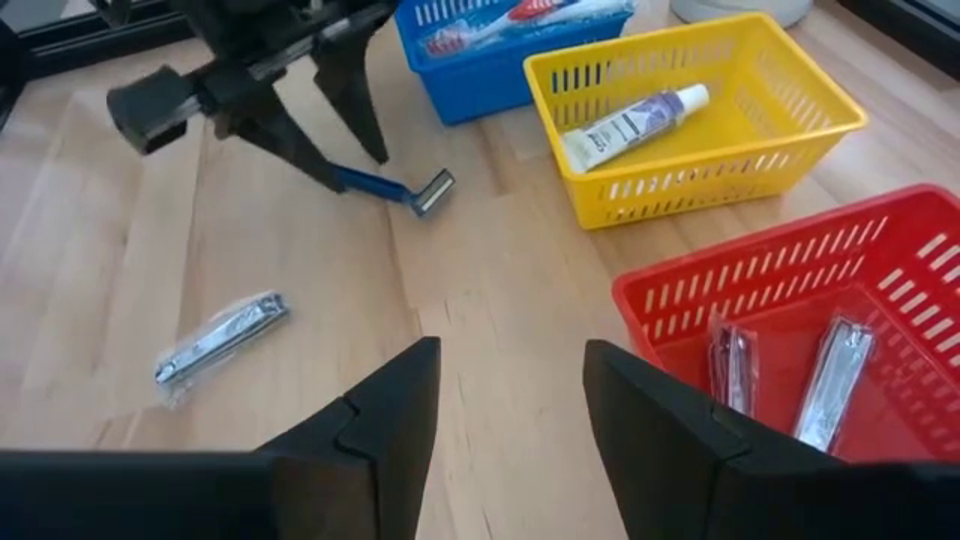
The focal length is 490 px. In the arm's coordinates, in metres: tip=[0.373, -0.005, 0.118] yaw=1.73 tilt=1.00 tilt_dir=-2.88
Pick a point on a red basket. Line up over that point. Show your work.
Red basket: at (840, 285)
Spot straight below the gripper: (542, 490)
Offset right in the image ≈ 0.156 m
Offset up in the image ≈ 0.090 m
Image right, in the arm's axes = (cos(yaw), sin(yaw)) = (cos(1.73), sin(1.73)) = (-0.159, 0.987)
Image up, in the arm's axes = (-sin(yaw), cos(yaw)) = (-0.987, -0.159)
Move = offset right × image right + offset up × image up = 0.156 × (-0.159, 0.987) + 0.090 × (-0.987, -0.159) = (-0.114, 0.140) m
New position = tip + move = (0.373, -0.005) + (-0.114, 0.140) = (0.259, 0.135) m
Distance to move = √((-0.114)² + 0.140²) = 0.181 m
Lined up to begin with (within 0.02 m)? 0.181 ≥ 0.02, so no
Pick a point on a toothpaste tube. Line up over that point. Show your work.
Toothpaste tube: at (630, 123)
Spot straight below the gripper: (542, 490)
Offset right in the image ≈ 0.073 m
Offset up in the image ≈ 0.215 m
Image right, in the arm's axes = (cos(yaw), sin(yaw)) = (cos(1.73), sin(1.73)) = (-0.159, 0.987)
Image up, in the arm's axes = (-sin(yaw), cos(yaw)) = (-0.987, -0.159)
Move = offset right × image right + offset up × image up = 0.073 × (-0.159, 0.987) + 0.215 × (-0.987, -0.159) = (-0.224, 0.038) m
New position = tip + move = (0.373, -0.005) + (-0.224, 0.038) = (0.149, 0.033) m
Distance to move = √((-0.224)² + 0.038²) = 0.227 m
Lined up to begin with (within 0.02 m)? 0.227 ≥ 0.02, so no
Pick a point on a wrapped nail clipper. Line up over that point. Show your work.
Wrapped nail clipper: at (222, 338)
Spot straight below the gripper: (542, 490)
Offset right in the image ≈ -0.170 m
Offset up in the image ≈ 0.080 m
Image right, in the arm's axes = (cos(yaw), sin(yaw)) = (cos(1.73), sin(1.73)) = (-0.159, 0.987)
Image up, in the arm's axes = (-sin(yaw), cos(yaw)) = (-0.987, -0.159)
Move = offset right × image right + offset up × image up = -0.170 × (-0.159, 0.987) + 0.080 × (-0.987, -0.159) = (-0.052, -0.181) m
New position = tip + move = (0.373, -0.005) + (-0.052, -0.181) = (0.321, -0.186) m
Distance to move = √((-0.052)² + (-0.181)²) = 0.188 m
Lined up to begin with (within 0.02 m)? 0.188 ≥ 0.02, so no
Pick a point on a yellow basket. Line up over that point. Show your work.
Yellow basket: at (705, 128)
Spot straight below the gripper: (542, 490)
Offset right in the image ≈ 0.125 m
Offset up in the image ≈ 0.221 m
Image right, in the arm's axes = (cos(yaw), sin(yaw)) = (cos(1.73), sin(1.73)) = (-0.159, 0.987)
Image up, in the arm's axes = (-sin(yaw), cos(yaw)) = (-0.987, -0.159)
Move = offset right × image right + offset up × image up = 0.125 × (-0.159, 0.987) + 0.221 × (-0.987, -0.159) = (-0.238, 0.088) m
New position = tip + move = (0.373, -0.005) + (-0.238, 0.088) = (0.135, 0.083) m
Distance to move = √((-0.238)² + 0.088²) = 0.254 m
Lined up to begin with (within 0.02 m)? 0.254 ≥ 0.02, so no
